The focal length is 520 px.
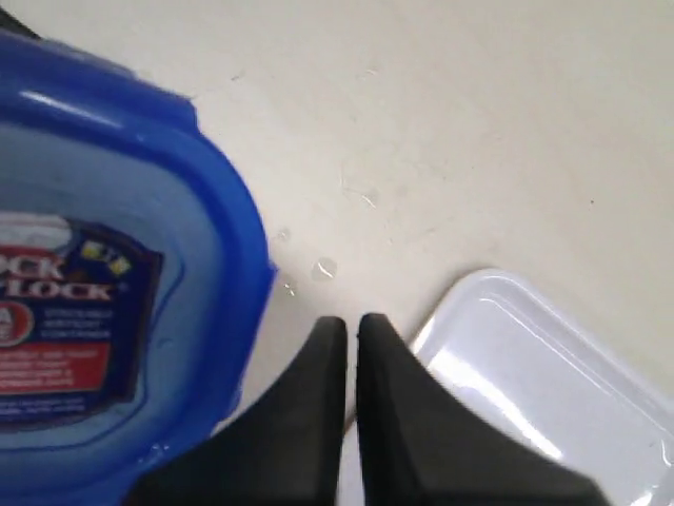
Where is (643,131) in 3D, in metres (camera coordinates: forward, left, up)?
(0.340, -0.199, 0.065)

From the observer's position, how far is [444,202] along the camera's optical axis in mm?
316

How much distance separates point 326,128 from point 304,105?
18 mm

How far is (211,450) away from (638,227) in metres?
0.347

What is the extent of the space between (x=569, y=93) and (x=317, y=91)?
0.161m

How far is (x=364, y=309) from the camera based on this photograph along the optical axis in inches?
12.05

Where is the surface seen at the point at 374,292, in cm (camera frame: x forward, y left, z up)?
(30.7, -2.3, -3.6)

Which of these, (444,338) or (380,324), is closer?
(380,324)

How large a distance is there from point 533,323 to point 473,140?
11.8 cm

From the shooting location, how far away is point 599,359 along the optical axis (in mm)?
326

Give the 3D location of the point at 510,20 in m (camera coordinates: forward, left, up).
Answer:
(0.325, -0.108, 0.131)

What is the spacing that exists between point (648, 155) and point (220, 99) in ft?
0.895

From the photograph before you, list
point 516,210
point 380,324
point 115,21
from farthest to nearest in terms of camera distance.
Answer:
1. point 516,210
2. point 115,21
3. point 380,324

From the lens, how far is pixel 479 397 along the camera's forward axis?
0.316m

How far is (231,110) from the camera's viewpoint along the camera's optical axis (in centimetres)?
29.5

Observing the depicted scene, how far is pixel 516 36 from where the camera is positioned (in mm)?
326

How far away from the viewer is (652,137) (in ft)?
1.118

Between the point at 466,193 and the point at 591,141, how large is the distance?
9.1 cm

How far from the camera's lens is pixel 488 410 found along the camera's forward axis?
1.040ft

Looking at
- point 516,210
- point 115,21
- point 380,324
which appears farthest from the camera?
point 516,210

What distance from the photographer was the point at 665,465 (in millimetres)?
335

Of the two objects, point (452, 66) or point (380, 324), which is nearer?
point (380, 324)
